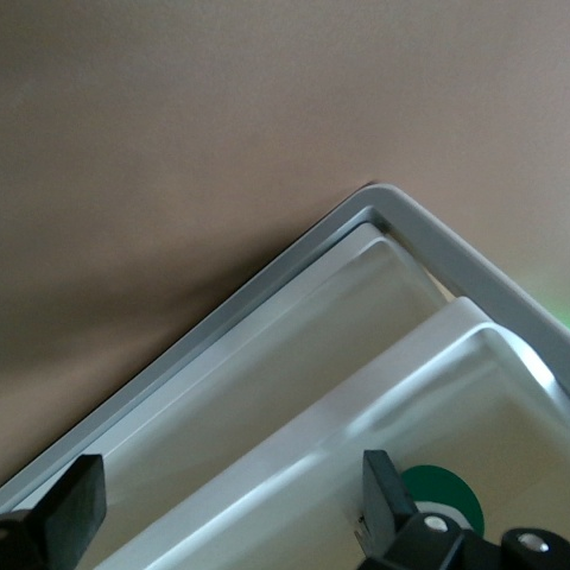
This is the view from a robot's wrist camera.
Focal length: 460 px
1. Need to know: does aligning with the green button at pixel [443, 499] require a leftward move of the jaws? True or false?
False.
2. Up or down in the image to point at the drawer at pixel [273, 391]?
Up.
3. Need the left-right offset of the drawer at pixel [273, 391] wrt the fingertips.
0.014 m to the right.
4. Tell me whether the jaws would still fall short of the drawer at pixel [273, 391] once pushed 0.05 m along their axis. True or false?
False.
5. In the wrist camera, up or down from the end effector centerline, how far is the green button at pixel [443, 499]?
0.025 m down.
